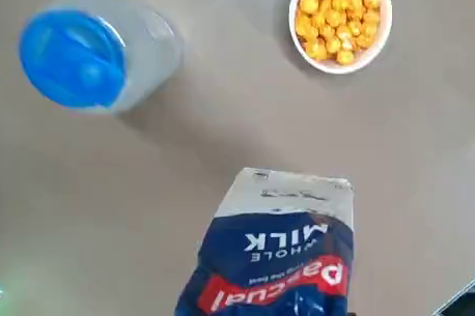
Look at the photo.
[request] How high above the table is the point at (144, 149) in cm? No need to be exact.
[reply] Roughly 0cm
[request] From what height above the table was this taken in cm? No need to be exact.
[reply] Roughly 54cm
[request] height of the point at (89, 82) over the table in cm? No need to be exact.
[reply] Roughly 25cm
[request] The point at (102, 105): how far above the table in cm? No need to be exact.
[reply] Roughly 25cm
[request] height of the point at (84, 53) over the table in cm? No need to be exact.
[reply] Roughly 25cm
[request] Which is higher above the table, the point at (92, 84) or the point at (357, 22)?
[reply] The point at (92, 84)
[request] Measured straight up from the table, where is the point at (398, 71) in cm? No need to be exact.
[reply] Roughly 0cm
